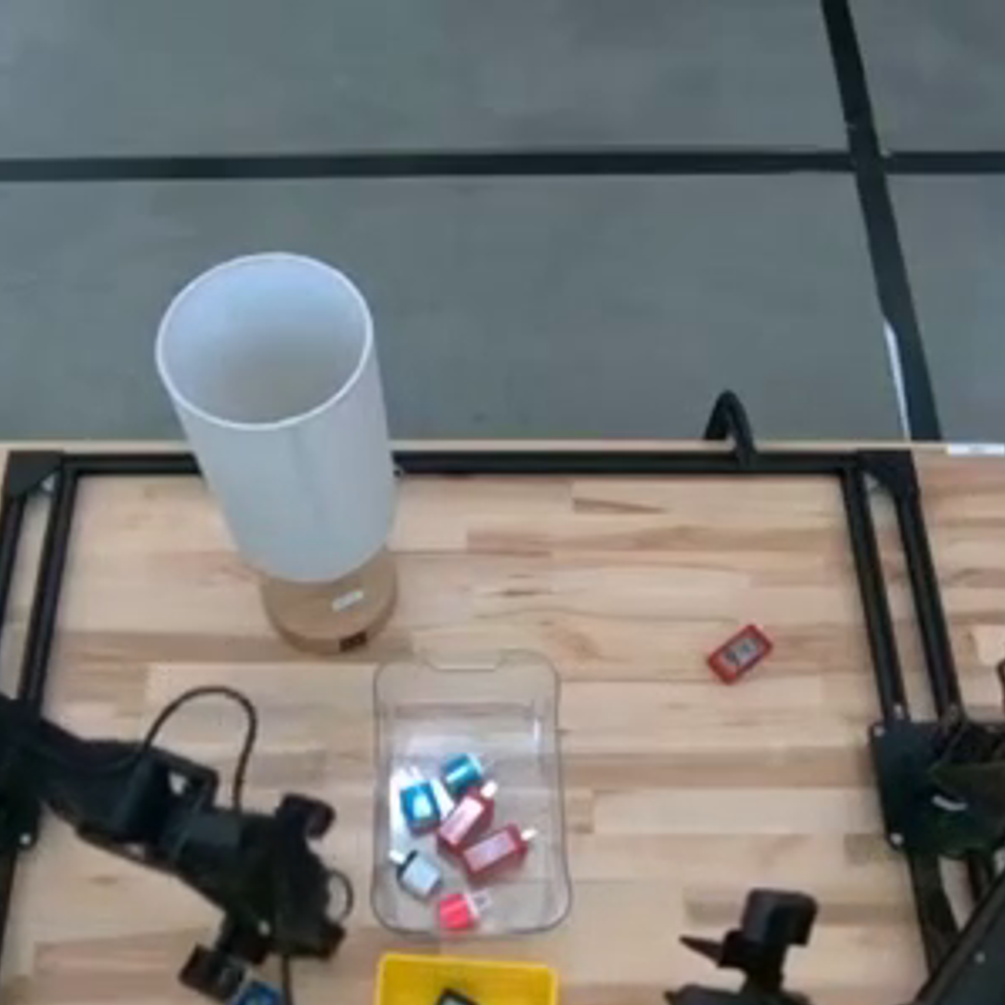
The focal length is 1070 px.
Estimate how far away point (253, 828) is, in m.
0.76
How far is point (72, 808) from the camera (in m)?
0.74
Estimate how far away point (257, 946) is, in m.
0.87
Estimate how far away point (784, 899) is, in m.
0.73
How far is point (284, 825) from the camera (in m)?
0.78
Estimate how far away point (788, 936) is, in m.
0.73
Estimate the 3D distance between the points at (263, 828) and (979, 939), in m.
0.46
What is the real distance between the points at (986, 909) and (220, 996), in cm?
54.9
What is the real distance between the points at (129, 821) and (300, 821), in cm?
17.7
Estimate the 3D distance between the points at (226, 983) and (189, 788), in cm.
17.0
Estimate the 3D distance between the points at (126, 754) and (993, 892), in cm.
56.6
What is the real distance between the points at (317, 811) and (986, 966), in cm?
51.2
